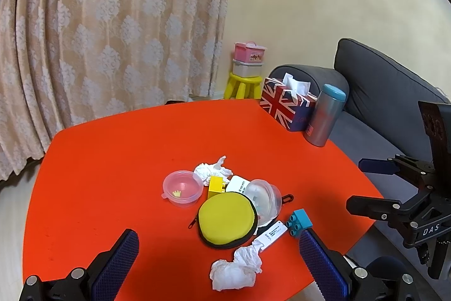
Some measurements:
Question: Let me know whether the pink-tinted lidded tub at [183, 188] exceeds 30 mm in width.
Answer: yes

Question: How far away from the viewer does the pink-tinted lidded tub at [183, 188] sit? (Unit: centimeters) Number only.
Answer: 29.5

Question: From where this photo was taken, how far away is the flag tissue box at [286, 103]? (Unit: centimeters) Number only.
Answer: 46.4

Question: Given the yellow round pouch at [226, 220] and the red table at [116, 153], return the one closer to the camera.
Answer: yellow round pouch

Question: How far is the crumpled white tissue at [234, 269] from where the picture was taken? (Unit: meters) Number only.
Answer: 0.196

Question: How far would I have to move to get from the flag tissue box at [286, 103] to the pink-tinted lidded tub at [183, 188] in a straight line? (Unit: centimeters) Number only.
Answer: 35.8

